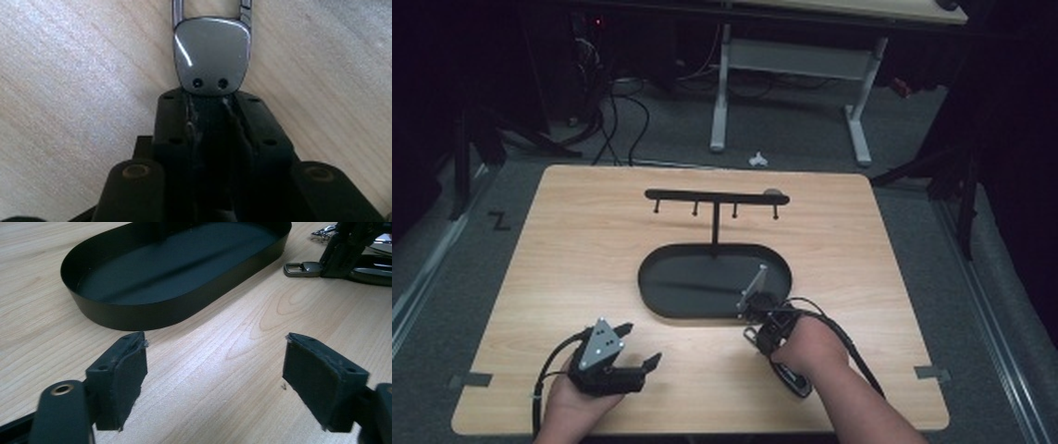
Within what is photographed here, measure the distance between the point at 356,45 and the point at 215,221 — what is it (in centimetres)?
6.4

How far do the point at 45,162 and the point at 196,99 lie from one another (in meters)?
0.058

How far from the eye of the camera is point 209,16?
0.081 m

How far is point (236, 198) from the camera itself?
3.31 inches

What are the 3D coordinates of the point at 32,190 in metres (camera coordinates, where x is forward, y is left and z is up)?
(0.113, 0.055, -0.027)

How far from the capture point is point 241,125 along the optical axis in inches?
3.18

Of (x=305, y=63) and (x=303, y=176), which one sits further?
(x=305, y=63)

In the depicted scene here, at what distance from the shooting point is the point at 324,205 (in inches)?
2.46

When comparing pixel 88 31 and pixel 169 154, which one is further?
pixel 88 31

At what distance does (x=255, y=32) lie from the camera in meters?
0.100

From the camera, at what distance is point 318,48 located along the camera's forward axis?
0.102 m

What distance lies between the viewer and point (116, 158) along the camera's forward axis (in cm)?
11.1

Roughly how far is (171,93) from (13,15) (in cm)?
5.1

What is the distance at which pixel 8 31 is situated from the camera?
0.097 m

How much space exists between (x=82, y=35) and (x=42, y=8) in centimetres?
1.3

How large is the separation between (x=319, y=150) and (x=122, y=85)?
0.214 feet

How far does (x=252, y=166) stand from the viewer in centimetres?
7.2

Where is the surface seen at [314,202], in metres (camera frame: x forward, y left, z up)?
(0.063, -0.021, -0.016)

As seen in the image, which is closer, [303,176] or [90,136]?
[303,176]

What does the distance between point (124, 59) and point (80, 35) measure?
0.047 feet

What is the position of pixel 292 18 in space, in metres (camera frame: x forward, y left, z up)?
(0.099, -0.027, 0.026)
